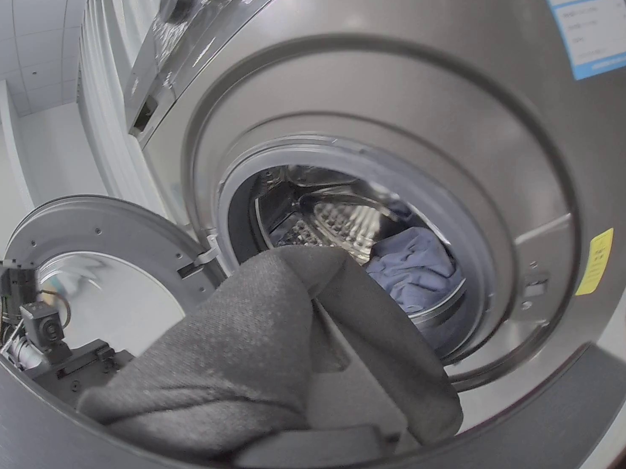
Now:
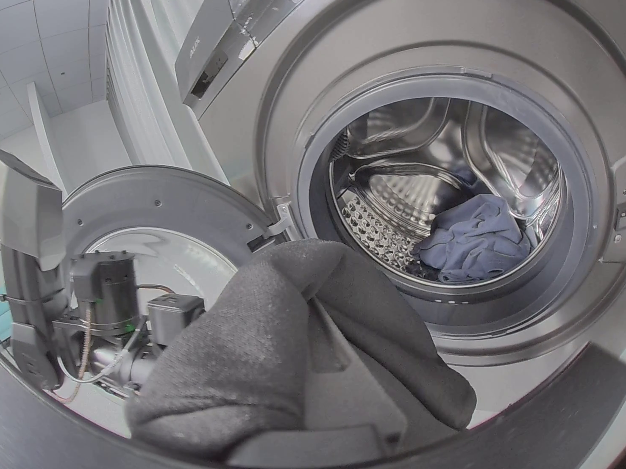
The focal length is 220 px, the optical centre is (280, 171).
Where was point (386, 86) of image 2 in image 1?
[273, 150]
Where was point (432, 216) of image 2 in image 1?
[373, 242]
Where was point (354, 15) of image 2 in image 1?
[248, 80]
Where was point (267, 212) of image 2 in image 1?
[199, 241]
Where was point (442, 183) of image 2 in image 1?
[380, 213]
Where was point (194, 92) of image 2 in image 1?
[137, 126]
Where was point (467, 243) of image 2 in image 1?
[393, 276]
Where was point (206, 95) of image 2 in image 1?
[145, 130]
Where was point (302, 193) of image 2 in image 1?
[222, 229]
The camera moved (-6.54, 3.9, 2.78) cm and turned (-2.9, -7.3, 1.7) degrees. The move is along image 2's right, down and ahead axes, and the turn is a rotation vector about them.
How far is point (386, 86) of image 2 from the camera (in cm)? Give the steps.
Same point in image 1: (273, 150)
Lens distortion: too large to triangulate
Depth ~ 15.5 cm
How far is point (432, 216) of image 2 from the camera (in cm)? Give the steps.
Same point in image 1: (373, 242)
Lens distortion: too large to triangulate
Depth ~ 45.7 cm
